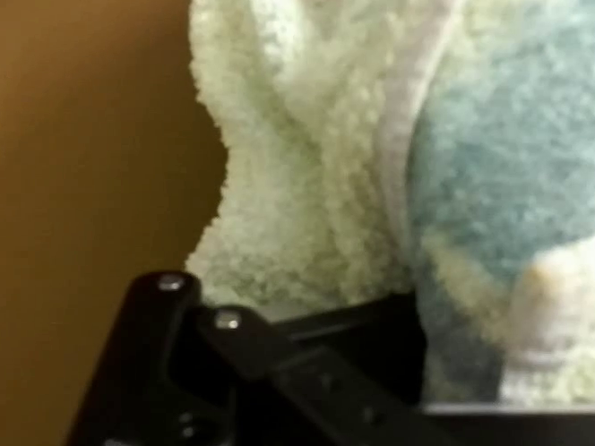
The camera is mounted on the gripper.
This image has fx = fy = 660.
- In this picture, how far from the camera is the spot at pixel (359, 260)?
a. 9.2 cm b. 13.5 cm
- b
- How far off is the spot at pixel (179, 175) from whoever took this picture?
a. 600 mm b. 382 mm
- b
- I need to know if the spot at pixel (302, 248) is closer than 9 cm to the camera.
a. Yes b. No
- b
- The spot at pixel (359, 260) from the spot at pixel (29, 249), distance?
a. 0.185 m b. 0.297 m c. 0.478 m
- b
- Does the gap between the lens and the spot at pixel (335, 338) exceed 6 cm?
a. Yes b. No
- a
